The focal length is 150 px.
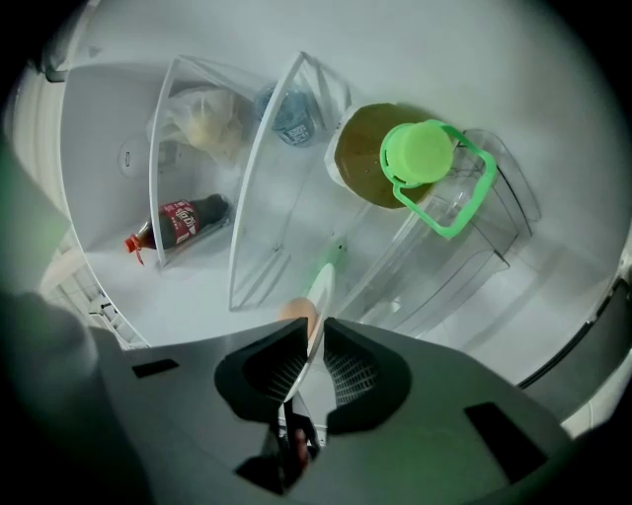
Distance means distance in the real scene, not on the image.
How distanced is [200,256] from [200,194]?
27.6cm

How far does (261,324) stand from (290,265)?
0.699 feet

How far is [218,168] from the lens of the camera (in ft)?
1.349

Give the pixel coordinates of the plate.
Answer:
[321,287]

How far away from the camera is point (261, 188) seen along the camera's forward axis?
0.428m

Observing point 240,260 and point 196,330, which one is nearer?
point 196,330

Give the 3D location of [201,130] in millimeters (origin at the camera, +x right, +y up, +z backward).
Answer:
(-236, 241, -218)

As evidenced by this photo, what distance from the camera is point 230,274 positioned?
21.1 centimetres

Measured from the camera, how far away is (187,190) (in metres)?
0.424

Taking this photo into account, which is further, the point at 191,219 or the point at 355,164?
the point at 191,219

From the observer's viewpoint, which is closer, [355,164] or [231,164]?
[355,164]

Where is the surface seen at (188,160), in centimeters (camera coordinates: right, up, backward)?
(-41.4, 28.1, -35.6)

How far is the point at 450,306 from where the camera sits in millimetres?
132

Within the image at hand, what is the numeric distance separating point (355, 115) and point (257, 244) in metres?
0.464

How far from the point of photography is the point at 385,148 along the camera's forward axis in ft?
0.240

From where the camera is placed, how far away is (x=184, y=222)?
0.965ft

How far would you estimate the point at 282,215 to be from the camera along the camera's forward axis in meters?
0.455

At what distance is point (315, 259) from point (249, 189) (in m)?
0.377
